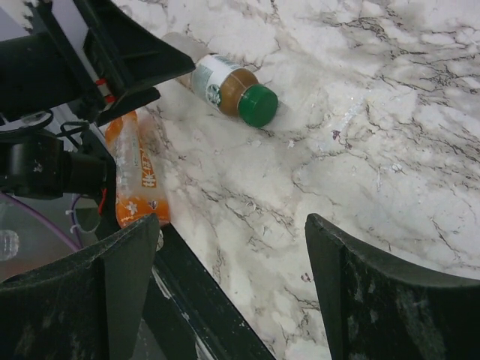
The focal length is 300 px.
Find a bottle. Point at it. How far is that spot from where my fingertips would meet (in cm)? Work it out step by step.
Where the fingertips would meet: pixel (230, 220), depth ≈ 14.9 cm
Bottle: pixel (223, 84), depth ≈ 29.2 cm
Ahead = object depth - fingertip depth = 29.2 - 14.9 = 14.3 cm
Right of the fingertips ≈ -1.3 cm
Down from the fingertips ≈ -11.7 cm
Straight-line distance = √(ahead² + right² + down²) = √(14.3² + (-1.3)² + (-11.7)²) = 18.5 cm
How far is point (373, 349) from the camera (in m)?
0.07
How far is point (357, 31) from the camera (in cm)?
27.6
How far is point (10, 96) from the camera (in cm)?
21.5
